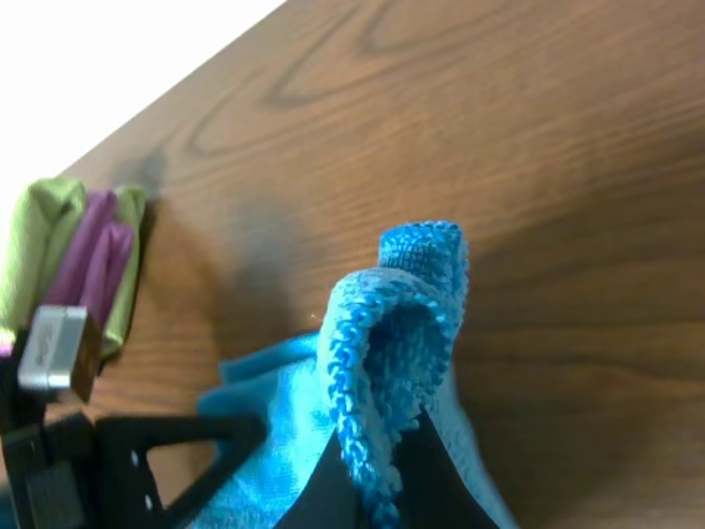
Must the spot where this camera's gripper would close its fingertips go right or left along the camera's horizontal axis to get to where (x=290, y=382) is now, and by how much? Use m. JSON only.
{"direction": "left", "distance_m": 0.039}

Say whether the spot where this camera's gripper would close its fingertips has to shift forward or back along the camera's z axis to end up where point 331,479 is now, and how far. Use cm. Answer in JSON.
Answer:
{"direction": "back", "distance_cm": 3.0}

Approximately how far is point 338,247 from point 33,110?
52.8cm

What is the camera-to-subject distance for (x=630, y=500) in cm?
16.0

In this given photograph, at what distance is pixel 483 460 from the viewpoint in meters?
0.196

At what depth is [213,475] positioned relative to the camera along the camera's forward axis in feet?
0.777

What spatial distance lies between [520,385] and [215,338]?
219mm

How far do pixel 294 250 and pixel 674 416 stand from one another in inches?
8.74

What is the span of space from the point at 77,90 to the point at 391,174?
1.548 feet

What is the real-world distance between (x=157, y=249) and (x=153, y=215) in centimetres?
4.2

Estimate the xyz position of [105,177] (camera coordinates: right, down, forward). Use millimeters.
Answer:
(-283, -101, 560)

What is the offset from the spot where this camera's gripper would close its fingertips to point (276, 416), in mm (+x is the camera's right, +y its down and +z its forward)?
(-46, 48, 167)

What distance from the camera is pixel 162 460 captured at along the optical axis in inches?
13.30

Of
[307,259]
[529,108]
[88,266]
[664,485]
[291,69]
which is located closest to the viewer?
[664,485]

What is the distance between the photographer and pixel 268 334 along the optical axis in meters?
0.304

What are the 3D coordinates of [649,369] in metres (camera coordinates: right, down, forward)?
(0.108, 0.038, 0.167)

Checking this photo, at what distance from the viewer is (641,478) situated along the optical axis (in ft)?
0.524

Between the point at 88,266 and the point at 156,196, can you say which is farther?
the point at 156,196

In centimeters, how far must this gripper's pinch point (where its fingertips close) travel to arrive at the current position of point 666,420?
12.5

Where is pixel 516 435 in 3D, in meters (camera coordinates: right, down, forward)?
(0.067, 0.070, 0.191)

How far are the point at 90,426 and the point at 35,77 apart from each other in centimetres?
49.7

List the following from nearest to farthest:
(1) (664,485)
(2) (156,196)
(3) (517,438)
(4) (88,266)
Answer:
(1) (664,485), (3) (517,438), (4) (88,266), (2) (156,196)

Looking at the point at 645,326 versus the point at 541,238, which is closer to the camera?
the point at 645,326

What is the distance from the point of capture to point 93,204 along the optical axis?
411 mm

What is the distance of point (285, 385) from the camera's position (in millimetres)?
264

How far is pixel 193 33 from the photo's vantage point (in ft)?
1.556

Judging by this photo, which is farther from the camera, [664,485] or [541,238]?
[541,238]
